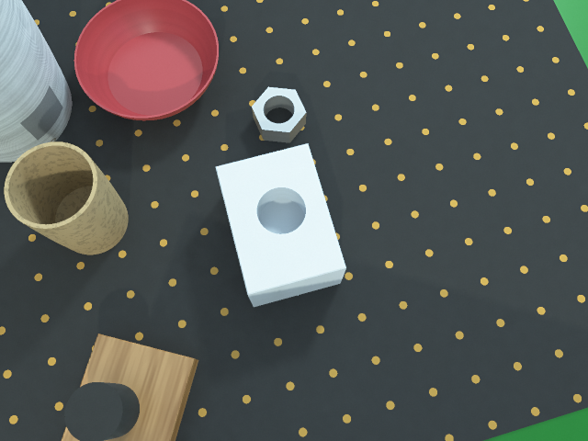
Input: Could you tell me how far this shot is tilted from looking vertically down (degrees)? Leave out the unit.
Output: 17
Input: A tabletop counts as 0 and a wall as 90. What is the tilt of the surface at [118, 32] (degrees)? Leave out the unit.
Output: 55
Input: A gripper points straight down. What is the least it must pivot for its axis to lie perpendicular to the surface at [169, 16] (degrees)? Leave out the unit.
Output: 57
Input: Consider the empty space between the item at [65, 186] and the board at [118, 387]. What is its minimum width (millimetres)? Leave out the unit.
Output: 42
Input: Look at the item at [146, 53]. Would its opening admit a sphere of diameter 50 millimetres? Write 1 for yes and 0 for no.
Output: 1
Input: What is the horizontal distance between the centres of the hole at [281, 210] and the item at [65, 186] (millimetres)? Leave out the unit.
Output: 101
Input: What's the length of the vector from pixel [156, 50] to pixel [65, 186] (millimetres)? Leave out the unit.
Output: 96
